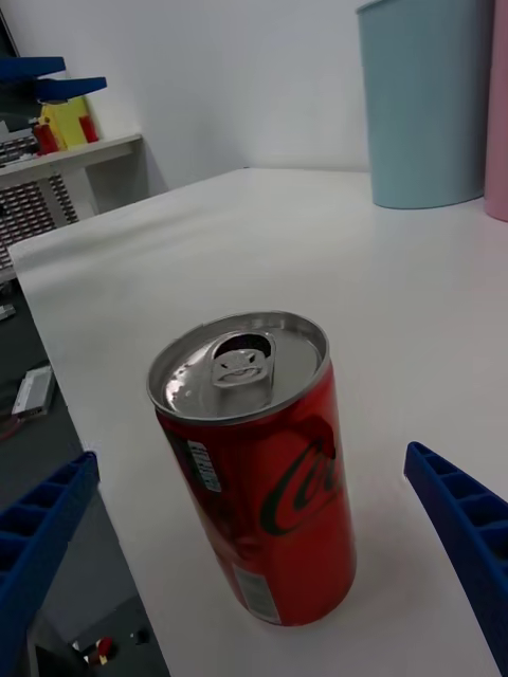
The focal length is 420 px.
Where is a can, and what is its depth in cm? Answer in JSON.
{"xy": [260, 467], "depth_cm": 10.4}
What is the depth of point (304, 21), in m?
0.733
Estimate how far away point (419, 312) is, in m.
0.312
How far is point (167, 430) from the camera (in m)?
0.110
